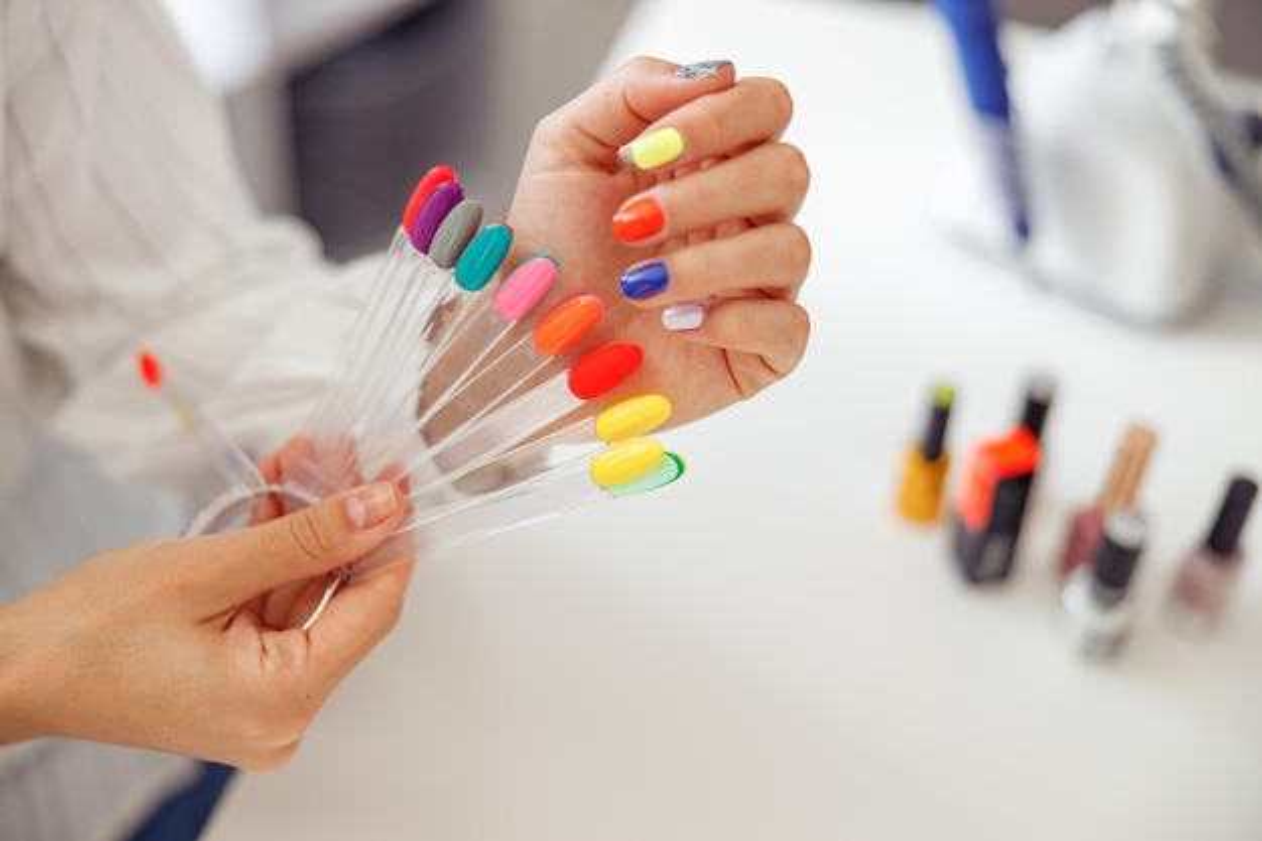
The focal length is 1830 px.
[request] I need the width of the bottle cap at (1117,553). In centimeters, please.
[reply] About 1.7 cm.
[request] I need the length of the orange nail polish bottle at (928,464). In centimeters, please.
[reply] About 6.3 cm.
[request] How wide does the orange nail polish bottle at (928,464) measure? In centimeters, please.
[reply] About 2.0 cm.
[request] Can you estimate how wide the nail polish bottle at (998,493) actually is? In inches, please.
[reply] About 1.2 in.
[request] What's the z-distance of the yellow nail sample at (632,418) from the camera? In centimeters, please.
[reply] About 64.1 cm.
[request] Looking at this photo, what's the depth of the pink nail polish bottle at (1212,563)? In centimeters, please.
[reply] About 79.0 cm.
